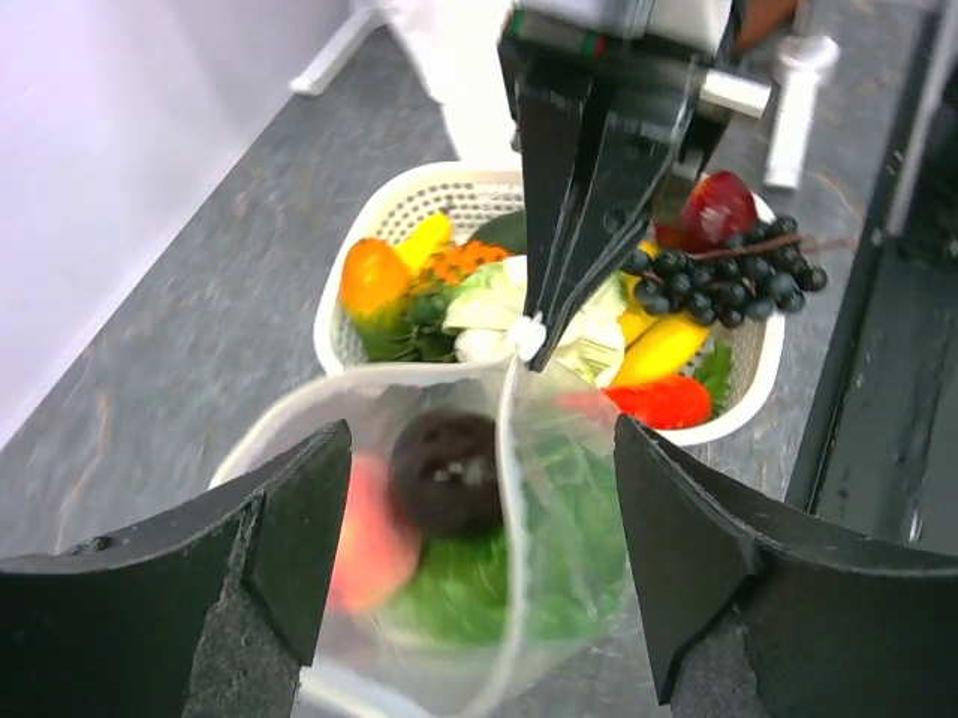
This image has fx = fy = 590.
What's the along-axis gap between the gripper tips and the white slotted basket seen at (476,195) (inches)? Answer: The forward distance from the fingertips along the gripper's pointing direction to the white slotted basket seen at (476,195) is 15.7 inches.
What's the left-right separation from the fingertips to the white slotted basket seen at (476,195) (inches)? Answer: Measured left/right from the fingertips, the white slotted basket seen at (476,195) sits 0.3 inches to the left.
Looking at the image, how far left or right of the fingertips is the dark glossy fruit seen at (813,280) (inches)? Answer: Seen from the wrist camera, the dark glossy fruit seen at (813,280) is offset from the fingertips by 8.6 inches to the right.
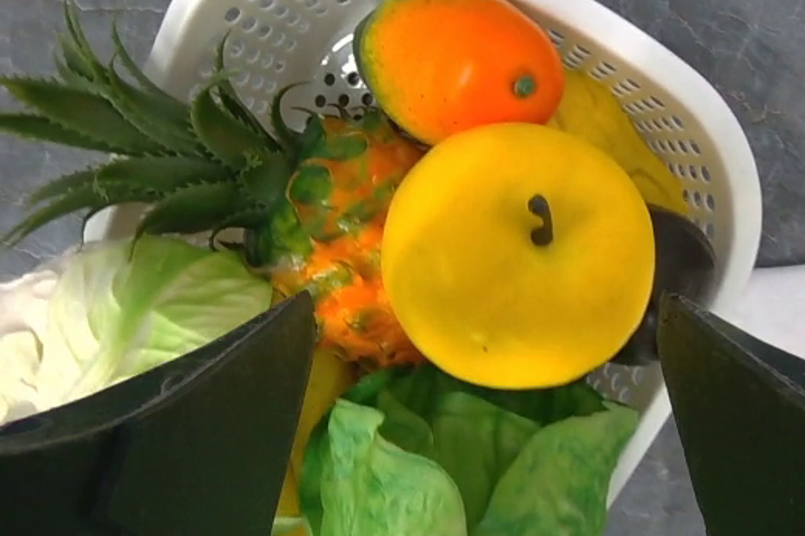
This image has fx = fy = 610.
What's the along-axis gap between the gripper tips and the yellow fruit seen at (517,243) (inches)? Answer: The forward distance from the fingertips along the gripper's pointing direction to the yellow fruit seen at (517,243) is 0.6 inches.
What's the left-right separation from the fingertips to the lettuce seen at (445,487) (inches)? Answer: Measured left/right from the fingertips, the lettuce seen at (445,487) sits 0.5 inches to the left.
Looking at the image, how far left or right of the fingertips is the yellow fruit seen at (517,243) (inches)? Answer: Seen from the wrist camera, the yellow fruit seen at (517,243) is offset from the fingertips by 0.3 inches to the right.
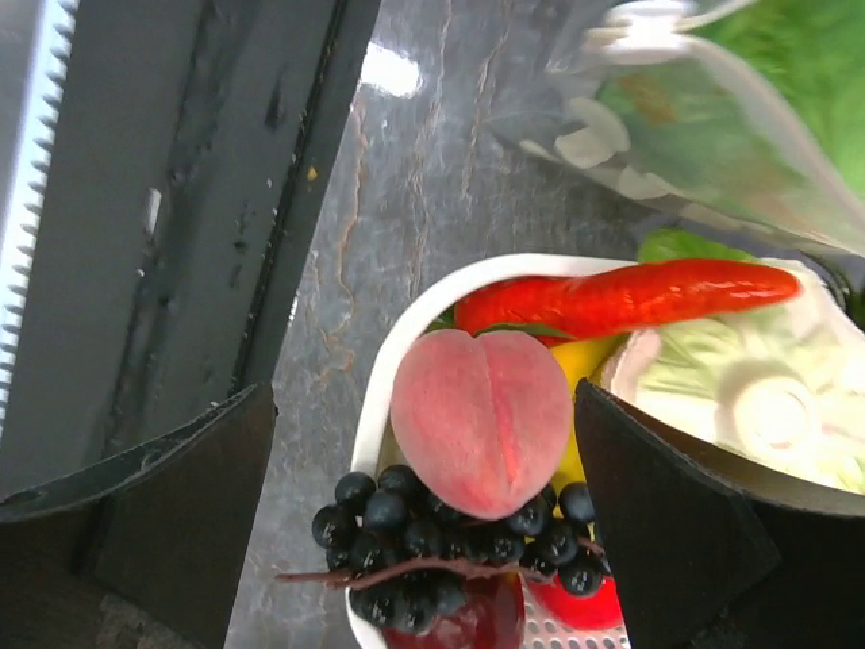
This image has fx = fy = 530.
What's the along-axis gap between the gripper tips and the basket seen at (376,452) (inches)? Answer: The forward distance from the fingertips along the gripper's pointing direction to the basket seen at (376,452) is 1.2 inches.
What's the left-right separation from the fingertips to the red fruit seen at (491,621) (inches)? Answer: Measured left/right from the fingertips, the red fruit seen at (491,621) sits 1.2 inches to the right.
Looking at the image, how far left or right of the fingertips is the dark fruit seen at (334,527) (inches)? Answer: Seen from the wrist camera, the dark fruit seen at (334,527) is offset from the fingertips by 1.4 inches to the left.
